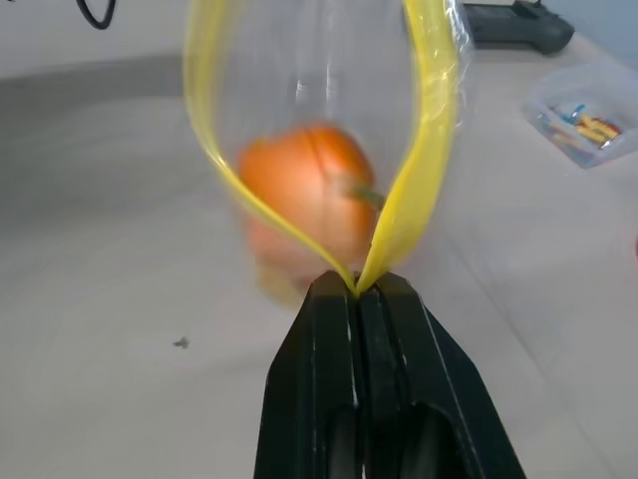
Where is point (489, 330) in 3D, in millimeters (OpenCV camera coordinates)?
(118, 61, 261)

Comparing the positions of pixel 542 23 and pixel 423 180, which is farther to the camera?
pixel 542 23

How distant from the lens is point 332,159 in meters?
0.119

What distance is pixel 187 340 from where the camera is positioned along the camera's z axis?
23.7 cm

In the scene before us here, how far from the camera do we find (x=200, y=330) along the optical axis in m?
0.241

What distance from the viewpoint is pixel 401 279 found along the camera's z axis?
7.9 centimetres

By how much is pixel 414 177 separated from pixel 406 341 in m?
0.033

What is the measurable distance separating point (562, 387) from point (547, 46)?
1.363 ft

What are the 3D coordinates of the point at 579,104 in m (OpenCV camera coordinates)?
(0.288, -0.146, 0.418)

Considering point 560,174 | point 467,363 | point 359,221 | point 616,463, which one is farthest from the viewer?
point 560,174

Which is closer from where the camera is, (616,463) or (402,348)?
(402,348)

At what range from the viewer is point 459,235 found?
0.306m

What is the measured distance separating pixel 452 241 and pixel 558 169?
0.527 ft

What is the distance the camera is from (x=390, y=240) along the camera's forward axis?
82mm

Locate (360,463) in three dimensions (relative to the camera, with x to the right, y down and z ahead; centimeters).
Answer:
(0.7, 3.5, 6.1)

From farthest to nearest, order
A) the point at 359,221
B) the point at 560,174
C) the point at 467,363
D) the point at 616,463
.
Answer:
the point at 560,174, the point at 616,463, the point at 359,221, the point at 467,363

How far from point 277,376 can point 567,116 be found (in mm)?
461

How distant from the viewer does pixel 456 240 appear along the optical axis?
0.302m

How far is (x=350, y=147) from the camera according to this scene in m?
0.124

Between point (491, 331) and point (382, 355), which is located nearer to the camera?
point (382, 355)

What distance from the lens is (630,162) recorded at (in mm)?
383
